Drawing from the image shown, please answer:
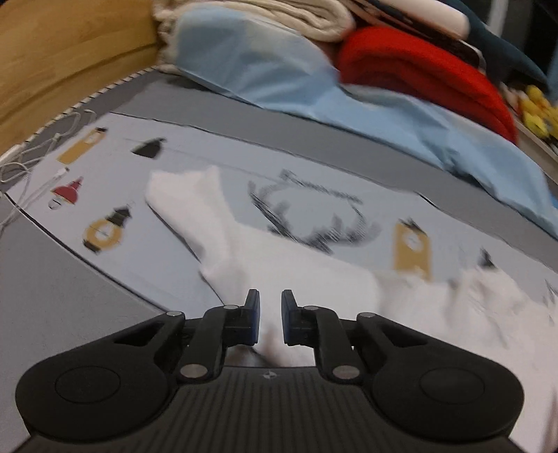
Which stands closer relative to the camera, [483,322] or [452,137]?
[483,322]

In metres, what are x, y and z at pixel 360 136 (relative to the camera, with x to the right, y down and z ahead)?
(0.193, -0.213, 0.517)

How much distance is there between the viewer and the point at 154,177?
0.35 metres

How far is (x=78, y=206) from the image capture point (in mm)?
303

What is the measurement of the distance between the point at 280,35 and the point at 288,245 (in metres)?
0.48

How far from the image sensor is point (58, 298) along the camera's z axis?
8.49 inches

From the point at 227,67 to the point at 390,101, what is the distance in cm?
40.0

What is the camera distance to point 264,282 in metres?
0.27

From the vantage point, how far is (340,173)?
411mm

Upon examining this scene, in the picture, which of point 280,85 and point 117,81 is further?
point 117,81

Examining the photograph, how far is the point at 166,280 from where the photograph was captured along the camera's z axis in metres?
0.26

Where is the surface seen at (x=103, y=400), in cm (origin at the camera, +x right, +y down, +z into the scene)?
(-3.9, 3.9, 4.1)

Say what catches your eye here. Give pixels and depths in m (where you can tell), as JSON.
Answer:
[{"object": "matt white cloth garment", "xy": [279, 265], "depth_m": 0.285}, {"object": "varnished wooden bedframe", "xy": [70, 52]}]

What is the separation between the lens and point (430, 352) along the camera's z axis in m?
0.06

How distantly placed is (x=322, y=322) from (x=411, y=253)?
0.925 ft

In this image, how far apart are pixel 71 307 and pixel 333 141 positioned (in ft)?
1.66

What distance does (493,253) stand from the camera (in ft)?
1.11

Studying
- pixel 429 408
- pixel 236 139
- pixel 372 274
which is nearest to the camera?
pixel 429 408
